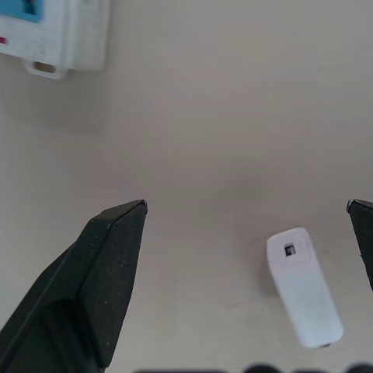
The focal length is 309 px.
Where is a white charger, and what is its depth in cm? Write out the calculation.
Pixel: (305, 297)
Edges: (282, 232), (324, 346)
Span in pixels = sqrt((324 - 282)^2 + (346 - 232)^2) = 121 px
Physical span: about 6.1 cm
Depth = focal length * physical span / span in pixels = 309 * 6.1 / 121 = 15.6 cm
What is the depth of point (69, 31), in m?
0.127
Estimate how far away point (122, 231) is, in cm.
8.0
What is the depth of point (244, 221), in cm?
16.7
